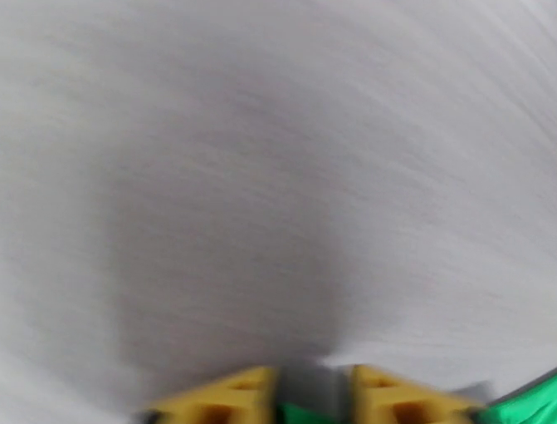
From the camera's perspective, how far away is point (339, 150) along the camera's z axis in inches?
3.50

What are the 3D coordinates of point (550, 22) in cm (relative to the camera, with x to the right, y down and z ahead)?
(14.1, -10.1, 11.5)

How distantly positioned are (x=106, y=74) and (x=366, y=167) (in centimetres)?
7.1

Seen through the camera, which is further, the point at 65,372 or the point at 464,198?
the point at 464,198

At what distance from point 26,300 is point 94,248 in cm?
2.7

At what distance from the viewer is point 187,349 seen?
0.274ft

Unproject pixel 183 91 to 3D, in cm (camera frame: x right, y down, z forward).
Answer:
(-2.3, -2.8, 7.6)

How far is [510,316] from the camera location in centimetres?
12.1

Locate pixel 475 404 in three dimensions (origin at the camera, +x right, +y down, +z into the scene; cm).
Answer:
(9.1, 9.1, 12.4)

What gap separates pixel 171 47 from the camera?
0.074 metres

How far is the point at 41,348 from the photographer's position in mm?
71

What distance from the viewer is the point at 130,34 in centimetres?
7.0

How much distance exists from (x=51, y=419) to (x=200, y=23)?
12.1 cm

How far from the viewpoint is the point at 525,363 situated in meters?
0.134

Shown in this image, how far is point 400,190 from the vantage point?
0.096 m

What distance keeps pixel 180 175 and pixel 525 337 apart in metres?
0.168

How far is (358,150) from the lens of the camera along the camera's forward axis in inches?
3.55

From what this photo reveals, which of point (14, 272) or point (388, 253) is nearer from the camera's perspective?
point (14, 272)

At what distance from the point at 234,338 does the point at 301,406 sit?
1.33 inches

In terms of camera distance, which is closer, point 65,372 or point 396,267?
point 65,372

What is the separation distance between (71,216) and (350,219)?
0.235ft
